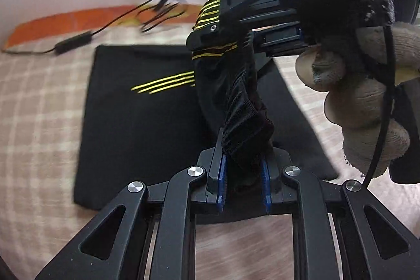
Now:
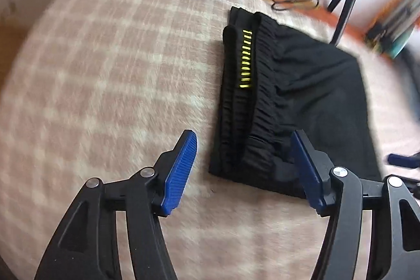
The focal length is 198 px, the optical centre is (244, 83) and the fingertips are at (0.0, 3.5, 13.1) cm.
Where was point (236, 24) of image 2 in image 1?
[95, 63]
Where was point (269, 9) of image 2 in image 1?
[137, 34]
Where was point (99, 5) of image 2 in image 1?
[5, 86]
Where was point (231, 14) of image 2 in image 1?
[94, 55]
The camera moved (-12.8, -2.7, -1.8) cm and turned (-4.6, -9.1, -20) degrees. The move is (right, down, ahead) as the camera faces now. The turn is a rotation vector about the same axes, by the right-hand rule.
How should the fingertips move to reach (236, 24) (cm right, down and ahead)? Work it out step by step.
Match in image 1: (95, 63)
Lens distortion: too large to triangulate
Estimated depth ~ 25.0 cm
Right of the camera ~ -1.0 cm
Down from the camera ~ -7.7 cm
Offset = (right, down, depth) - fingertips = (-1.0, -7.7, 25.0) - (0.0, 3.5, 13.1) = (-1.0, -11.2, 11.9) cm
Between the fingers? no
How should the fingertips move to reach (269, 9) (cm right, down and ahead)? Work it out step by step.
Match in image 1: (137, 34)
Lens distortion: too large to triangulate
Estimated depth ~ 31.0 cm
Right of the camera ~ 4.2 cm
Down from the camera ~ -12.1 cm
Offset = (right, down, depth) - fingertips = (4.2, -12.1, 31.0) - (0.0, 3.5, 13.1) = (4.2, -15.6, 17.9) cm
Between the fingers? no
